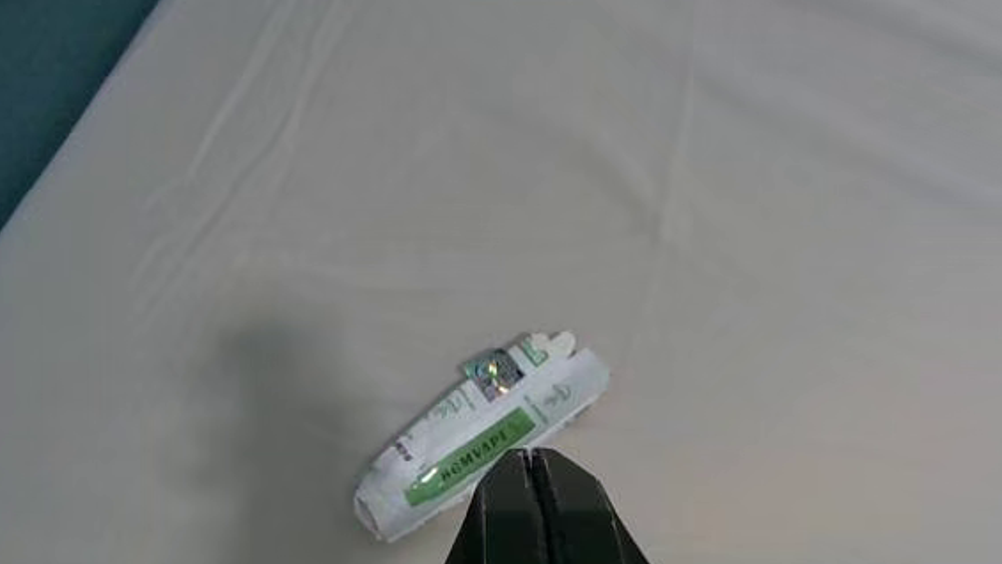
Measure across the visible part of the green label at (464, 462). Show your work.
Real size ≈ 6.5 cm
Endpoints: (408, 502), (528, 417)
Size in pixels = √((528 − 408)² + (502 − 417)²) = 147 px
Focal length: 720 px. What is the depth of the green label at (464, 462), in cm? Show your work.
Distance = focal length × real size / size in pixels = 720 × 6.5 / 147 = 31.8 cm
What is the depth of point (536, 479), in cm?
9.6
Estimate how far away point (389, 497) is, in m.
0.313
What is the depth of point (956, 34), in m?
0.407
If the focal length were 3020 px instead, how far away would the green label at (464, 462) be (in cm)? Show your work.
Distance = focal length × real size / size in pixels = 3020 × 6.5 / 147 = 133.5 cm
